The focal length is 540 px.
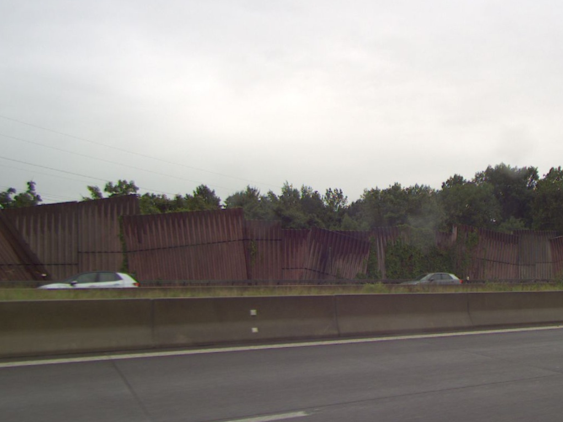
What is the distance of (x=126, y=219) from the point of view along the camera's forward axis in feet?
98.9

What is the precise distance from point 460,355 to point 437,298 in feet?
13.4

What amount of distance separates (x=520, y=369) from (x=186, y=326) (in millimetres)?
5662

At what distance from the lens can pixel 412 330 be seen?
36.1ft

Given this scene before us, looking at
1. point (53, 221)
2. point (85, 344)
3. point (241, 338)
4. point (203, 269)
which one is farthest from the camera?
point (203, 269)

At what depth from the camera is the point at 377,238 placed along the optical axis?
3591 cm

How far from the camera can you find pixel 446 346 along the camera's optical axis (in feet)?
29.3

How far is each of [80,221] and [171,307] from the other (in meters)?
21.5

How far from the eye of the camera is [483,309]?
12.3 meters

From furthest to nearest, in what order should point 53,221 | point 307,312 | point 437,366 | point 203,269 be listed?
point 203,269
point 53,221
point 307,312
point 437,366

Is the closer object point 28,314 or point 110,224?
point 28,314

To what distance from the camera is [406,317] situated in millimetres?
11459

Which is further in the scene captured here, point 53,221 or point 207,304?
point 53,221

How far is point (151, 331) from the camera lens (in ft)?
31.1

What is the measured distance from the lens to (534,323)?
11964 mm

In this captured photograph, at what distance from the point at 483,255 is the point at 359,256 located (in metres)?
10.9

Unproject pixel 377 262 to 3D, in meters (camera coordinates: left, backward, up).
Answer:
(-6.42, -35.66, -3.30)

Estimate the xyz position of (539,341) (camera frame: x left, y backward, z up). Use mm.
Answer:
(-4711, -9260, -2292)

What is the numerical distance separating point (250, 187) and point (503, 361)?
53347 millimetres

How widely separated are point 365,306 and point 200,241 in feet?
69.7

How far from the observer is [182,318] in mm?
9736

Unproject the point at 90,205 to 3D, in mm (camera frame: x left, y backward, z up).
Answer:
(9649, -29762, 169)

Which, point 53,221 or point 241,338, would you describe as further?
point 53,221
